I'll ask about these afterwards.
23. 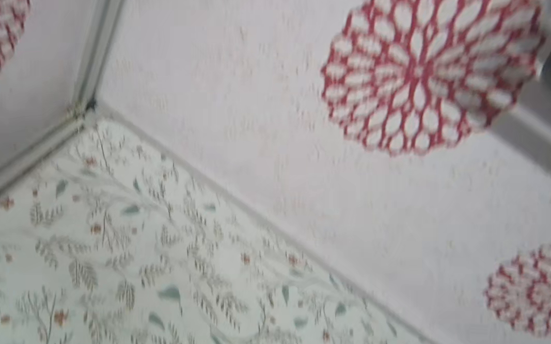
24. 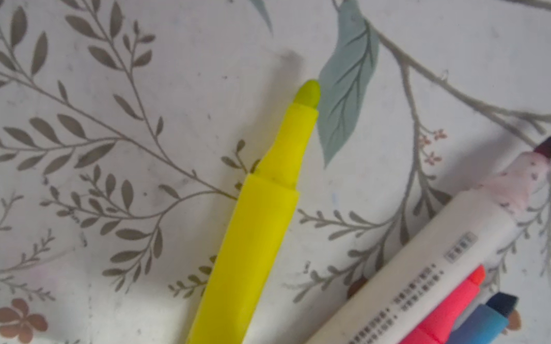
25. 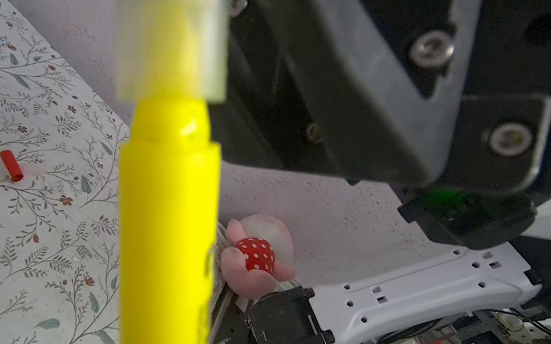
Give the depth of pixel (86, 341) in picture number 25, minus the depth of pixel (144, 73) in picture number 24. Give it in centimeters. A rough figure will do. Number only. 23
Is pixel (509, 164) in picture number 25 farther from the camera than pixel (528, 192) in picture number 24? Nope.
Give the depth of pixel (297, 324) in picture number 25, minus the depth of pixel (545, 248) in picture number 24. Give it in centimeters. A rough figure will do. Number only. 24
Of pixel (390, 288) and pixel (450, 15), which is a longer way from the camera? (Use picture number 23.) pixel (390, 288)
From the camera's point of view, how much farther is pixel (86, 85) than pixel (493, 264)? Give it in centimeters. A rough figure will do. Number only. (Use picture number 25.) 21
